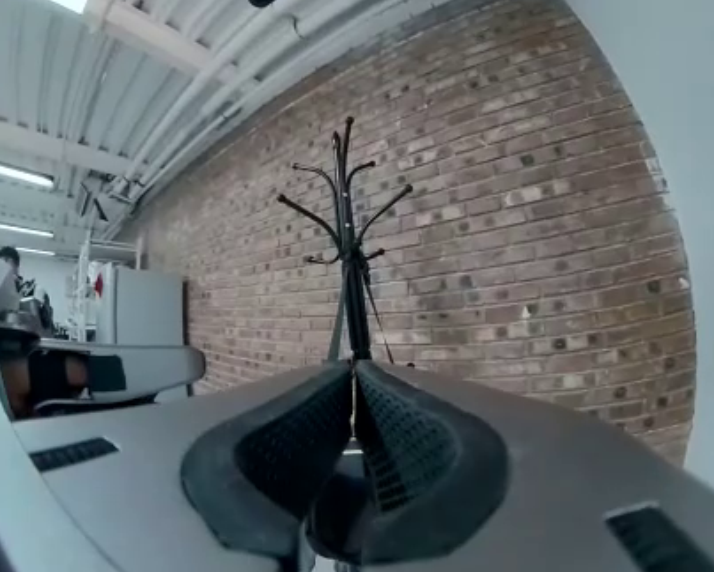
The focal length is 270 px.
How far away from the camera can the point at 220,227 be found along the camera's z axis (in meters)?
1.66

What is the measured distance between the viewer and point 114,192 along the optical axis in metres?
2.35

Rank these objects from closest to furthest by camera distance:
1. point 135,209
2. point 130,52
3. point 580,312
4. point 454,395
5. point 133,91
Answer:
point 454,395 → point 580,312 → point 130,52 → point 133,91 → point 135,209

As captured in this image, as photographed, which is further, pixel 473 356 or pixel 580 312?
pixel 473 356

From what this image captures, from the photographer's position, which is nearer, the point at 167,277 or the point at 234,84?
the point at 234,84

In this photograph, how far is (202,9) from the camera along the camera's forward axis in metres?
0.91

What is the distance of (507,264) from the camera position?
781 mm

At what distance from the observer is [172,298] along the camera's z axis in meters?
1.79

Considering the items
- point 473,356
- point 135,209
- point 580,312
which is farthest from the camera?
point 135,209

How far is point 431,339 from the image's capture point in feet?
3.03

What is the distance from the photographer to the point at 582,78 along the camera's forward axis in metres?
0.57

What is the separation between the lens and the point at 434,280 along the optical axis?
2.989 ft

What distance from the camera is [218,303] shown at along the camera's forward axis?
1.65m

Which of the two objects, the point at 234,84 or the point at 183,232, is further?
the point at 183,232

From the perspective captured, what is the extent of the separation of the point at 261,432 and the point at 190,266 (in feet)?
7.39

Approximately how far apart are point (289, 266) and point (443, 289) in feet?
2.44

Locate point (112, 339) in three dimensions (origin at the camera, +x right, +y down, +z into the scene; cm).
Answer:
(-156.4, 42.3, 139.1)

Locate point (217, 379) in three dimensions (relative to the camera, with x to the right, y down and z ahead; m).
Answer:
(-0.920, 0.657, 1.675)

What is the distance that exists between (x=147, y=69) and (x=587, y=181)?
267.4 cm

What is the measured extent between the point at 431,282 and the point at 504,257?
255mm

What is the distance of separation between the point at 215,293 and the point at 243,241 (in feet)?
1.48

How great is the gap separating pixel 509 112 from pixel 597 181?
38.0 centimetres

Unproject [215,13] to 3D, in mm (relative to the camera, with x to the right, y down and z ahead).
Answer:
(-866, -1578, 948)
